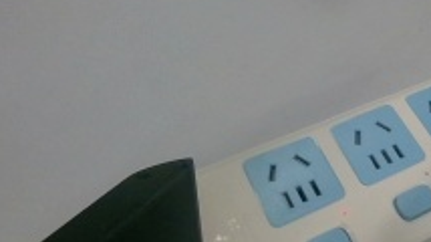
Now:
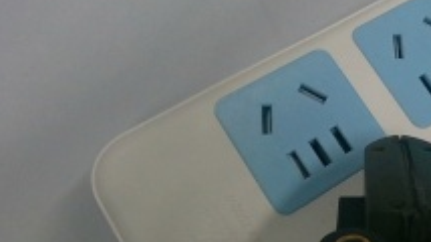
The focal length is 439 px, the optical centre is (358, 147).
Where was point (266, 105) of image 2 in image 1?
[273, 165]
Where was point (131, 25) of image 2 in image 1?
[199, 117]
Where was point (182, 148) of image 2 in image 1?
[221, 184]
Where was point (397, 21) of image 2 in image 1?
[359, 123]
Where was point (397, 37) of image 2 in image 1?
[358, 132]
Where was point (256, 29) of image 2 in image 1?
[276, 124]
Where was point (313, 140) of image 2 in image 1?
[298, 186]
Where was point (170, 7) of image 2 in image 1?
[224, 107]
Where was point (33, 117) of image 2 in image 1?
[132, 167]
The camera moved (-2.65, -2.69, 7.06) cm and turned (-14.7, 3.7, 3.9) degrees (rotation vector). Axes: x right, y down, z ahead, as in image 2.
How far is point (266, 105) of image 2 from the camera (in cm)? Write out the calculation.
Same point in image 1: (273, 165)
Lens distortion: small
With the camera's turn undone = (273, 165) rotated by (14.7, -3.7, -3.9) degrees = (238, 57)
Parallax in y = 57 - 105 = -48 px
Pixels from centre = 57 - 147 = -90 px
Depth = (focal length * move down - pixels from centre * move ahead) / parallax = (439 * (-2.69) - (-90) * 7.06) / (-48) = (-1180.91 - (-635.4)) / (-48) = -545.51 / (-48) = 11.4 cm
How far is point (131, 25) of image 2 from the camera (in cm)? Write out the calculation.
Same point in image 1: (199, 117)
Lens distortion: small
With the camera's turn undone = (199, 117) rotated by (14.7, -3.7, -3.9) degrees = (151, 10)
Parallax in x = 151 - 131 = 20 px
Pixels from centre = 151 - 358 = -207 px
Depth = (focal length * move right - pixels from centre * move ahead) / parallax = (439 * (-2.65) - (-207) * 7.06) / 20 = (-1163.35 - (-1461.42)) / 20 = 298.07 / 20 = 14.9 cm
